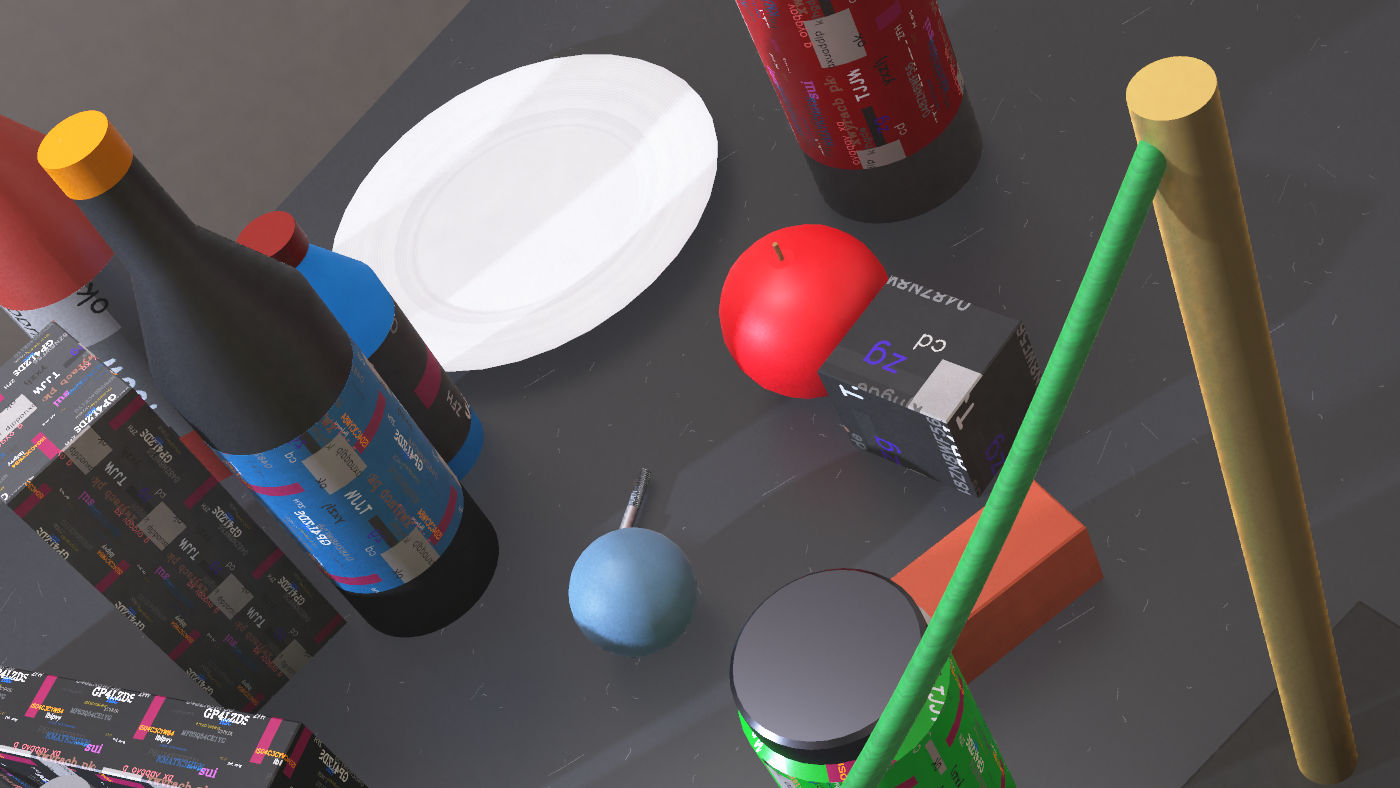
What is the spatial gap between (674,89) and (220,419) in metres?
0.382

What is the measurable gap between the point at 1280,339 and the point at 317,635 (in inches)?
18.33

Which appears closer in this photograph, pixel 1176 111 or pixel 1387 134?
pixel 1176 111

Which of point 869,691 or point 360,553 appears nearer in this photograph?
point 869,691

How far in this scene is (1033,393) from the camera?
87.0 centimetres

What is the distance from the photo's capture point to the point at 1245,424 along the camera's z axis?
0.553 m

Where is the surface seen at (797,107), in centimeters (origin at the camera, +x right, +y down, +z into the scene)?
(4.7, -13.8, 94.2)

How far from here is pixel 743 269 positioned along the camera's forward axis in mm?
899

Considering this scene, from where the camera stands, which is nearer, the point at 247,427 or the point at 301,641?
the point at 247,427

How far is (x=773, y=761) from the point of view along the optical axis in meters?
0.679

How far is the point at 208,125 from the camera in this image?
146.2cm

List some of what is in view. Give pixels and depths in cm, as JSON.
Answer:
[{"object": "bolt", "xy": [636, 499], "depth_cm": 92.4}, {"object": "ball", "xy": [633, 592], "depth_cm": 83.4}]

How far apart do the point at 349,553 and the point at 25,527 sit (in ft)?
0.952

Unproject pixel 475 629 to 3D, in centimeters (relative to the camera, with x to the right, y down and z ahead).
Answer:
(-10.5, 11.0, 91.8)

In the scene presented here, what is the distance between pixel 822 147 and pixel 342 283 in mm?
242

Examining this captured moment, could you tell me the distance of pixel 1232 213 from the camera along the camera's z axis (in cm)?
49.2

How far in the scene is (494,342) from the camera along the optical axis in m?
1.015

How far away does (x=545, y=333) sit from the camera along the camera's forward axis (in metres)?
1.005
